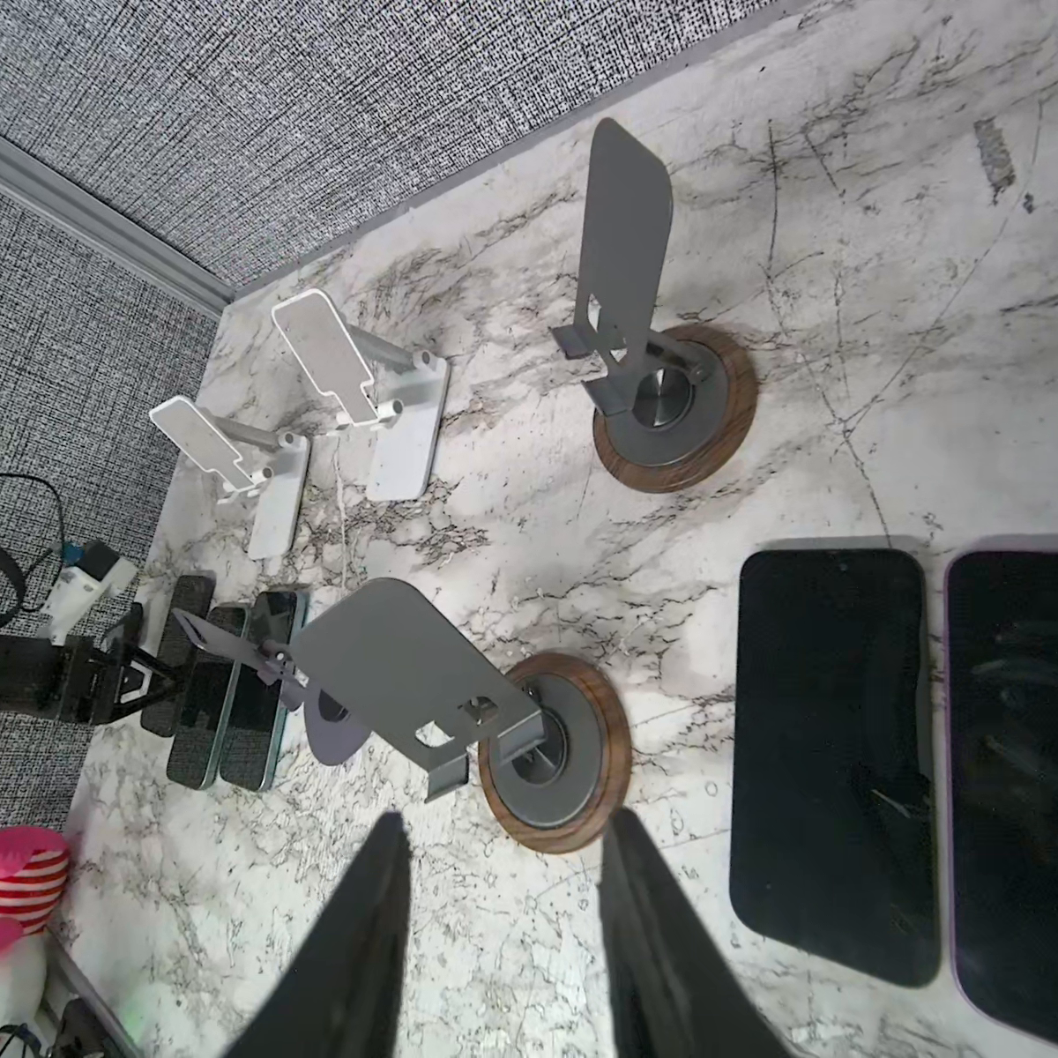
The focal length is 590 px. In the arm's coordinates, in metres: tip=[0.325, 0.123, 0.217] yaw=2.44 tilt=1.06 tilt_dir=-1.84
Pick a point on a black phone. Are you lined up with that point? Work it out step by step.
Black phone: at (832, 817)
Where the gripper would land if lowered vertically: (799, 834)
Offset right in the picture ≈ 0.013 m
Offset up in the picture ≈ 0.006 m
Picture right, in the arm's axes = (cos(yaw), sin(yaw)) = (cos(2.44), sin(2.44)) = (-0.764, 0.645)
Picture up, in the arm's axes = (-sin(yaw), cos(yaw)) = (-0.645, -0.764)
Move = offset right × picture right + offset up × picture up = 0.013 × (-0.764, 0.645) + 0.006 × (-0.645, -0.764) = (-0.014, 0.004) m
New position = tip + move = (0.325, 0.123) + (-0.014, 0.004) = (0.311, 0.127) m
Distance to move = √((-0.014)² + 0.004²) = 0.015 m
Lined up (within 0.02 m)? 0.015 < 0.02, so yes
